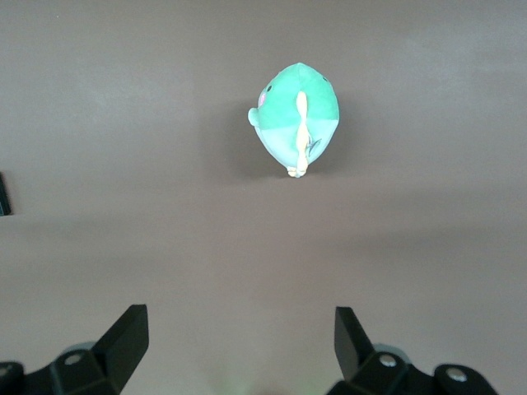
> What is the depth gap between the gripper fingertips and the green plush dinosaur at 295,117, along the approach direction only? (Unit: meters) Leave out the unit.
0.224
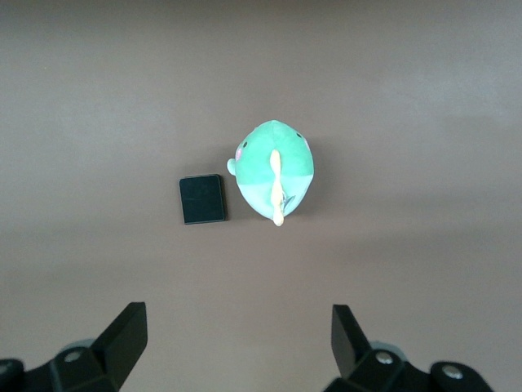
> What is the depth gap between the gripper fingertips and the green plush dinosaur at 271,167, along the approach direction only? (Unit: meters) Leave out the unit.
0.222
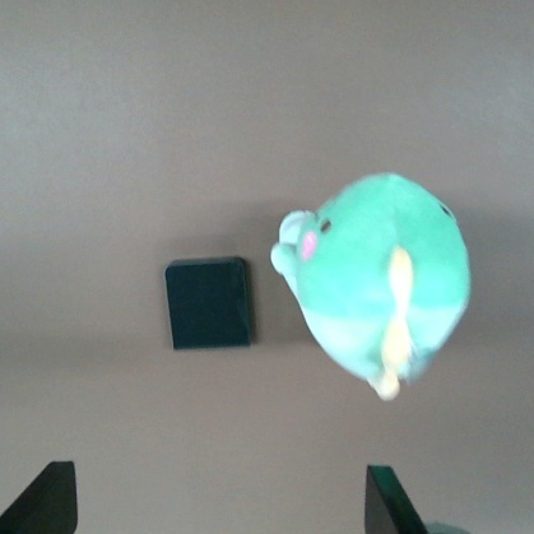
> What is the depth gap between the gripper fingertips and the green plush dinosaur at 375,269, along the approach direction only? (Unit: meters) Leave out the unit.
0.109
